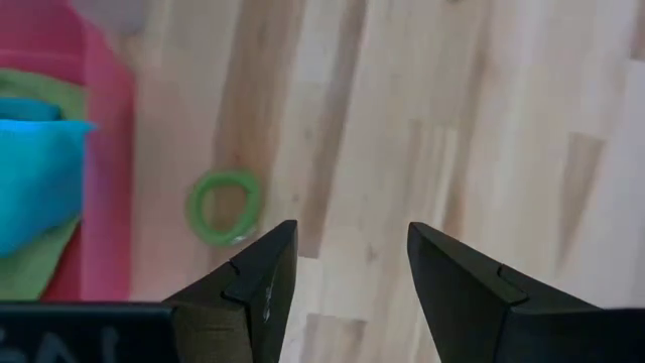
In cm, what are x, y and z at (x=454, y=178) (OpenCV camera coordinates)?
(9.8, -0.4, 24.7)

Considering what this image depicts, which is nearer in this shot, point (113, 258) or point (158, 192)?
point (113, 258)

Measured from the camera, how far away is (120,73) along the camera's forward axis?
0.20 meters

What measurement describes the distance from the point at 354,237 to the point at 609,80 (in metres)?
0.24

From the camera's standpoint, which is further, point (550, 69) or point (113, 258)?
point (550, 69)

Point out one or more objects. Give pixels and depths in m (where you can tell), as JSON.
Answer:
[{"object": "lime green cloth", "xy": [30, 266], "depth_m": 0.193}, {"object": "single green ring", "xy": [223, 205]}]

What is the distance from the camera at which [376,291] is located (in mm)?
242

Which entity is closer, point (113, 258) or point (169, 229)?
point (113, 258)

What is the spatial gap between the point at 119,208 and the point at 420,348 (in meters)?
0.23

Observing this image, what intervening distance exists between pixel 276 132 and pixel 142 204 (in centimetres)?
10.2

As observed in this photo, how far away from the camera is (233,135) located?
22.5cm

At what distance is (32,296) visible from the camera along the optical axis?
19.9cm

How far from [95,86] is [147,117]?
0.05 metres

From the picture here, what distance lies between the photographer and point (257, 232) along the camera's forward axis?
22.9cm

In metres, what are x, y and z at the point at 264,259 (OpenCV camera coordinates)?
(-0.014, 0.017, 0.076)

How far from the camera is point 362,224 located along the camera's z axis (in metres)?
0.24

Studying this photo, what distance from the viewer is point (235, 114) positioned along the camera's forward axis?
0.736ft

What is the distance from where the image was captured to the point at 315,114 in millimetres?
231
